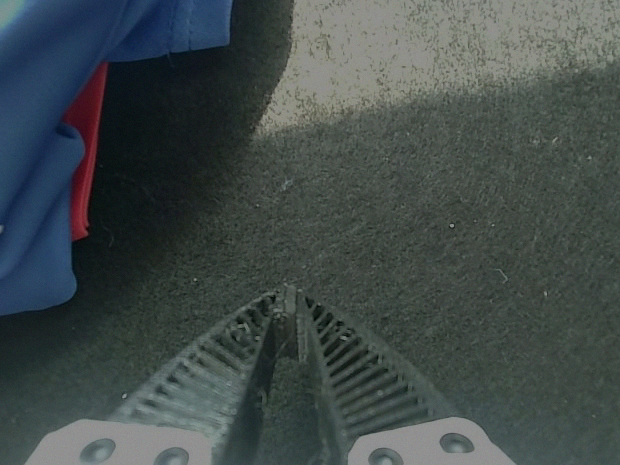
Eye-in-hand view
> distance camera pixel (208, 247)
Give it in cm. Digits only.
16.3
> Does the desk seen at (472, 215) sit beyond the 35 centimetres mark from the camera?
no
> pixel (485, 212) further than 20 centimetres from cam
no
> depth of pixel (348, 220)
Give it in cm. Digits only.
16.1
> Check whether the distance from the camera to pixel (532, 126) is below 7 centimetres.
no
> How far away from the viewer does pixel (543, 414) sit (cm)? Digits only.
15.1
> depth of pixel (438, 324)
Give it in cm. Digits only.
15.6
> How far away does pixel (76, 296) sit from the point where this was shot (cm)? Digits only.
16.5
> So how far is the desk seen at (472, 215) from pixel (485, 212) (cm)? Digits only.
0.4
